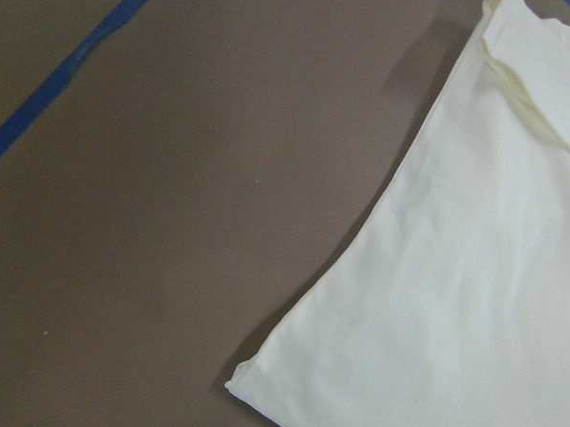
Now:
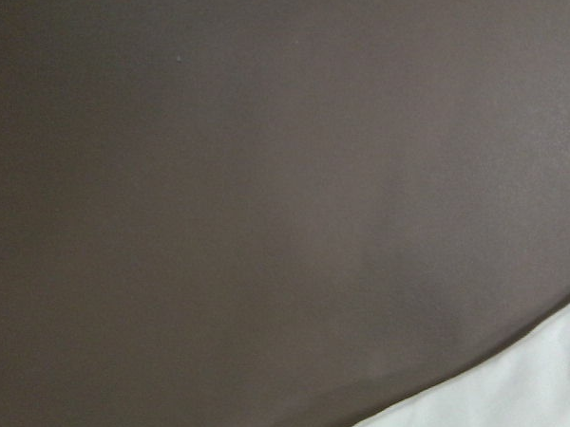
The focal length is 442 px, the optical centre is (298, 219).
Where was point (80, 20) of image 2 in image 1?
[185, 151]
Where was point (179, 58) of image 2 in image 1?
[255, 179]
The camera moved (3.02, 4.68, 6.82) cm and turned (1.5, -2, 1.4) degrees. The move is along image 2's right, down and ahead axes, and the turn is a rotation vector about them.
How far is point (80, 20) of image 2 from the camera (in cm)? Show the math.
In image 1: (185, 151)
Lens distortion: small
With the camera's turn undone = (185, 151) rotated by (-1.5, 2, -1.4) degrees = (200, 166)
Disparity in y = 166 - 20 = 146 px
Pixels from centre = 166 - 219 = -53 px
Depth = (focal length * move down - pixels from centre * move ahead) / disparity = (442 * 4.68 - (-53) * 6.82) / 146 = (2068.56 - (-361.46)) / 146 = 2430.02 / 146 = 16.6 cm
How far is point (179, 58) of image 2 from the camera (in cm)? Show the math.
In image 1: (255, 179)
Lens distortion: small
With the camera's turn undone = (255, 179) rotated by (-1.5, 2, -1.4) degrees = (270, 192)
Disparity in y = 192 - 58 = 134 px
Pixels from centre = 192 - 219 = -27 px
Depth = (focal length * move down - pixels from centre * move ahead) / disparity = (442 * 4.68 - (-27) * 6.82) / 134 = (2068.56 - (-184.14)) / 134 = 2252.7 / 134 = 16.8 cm
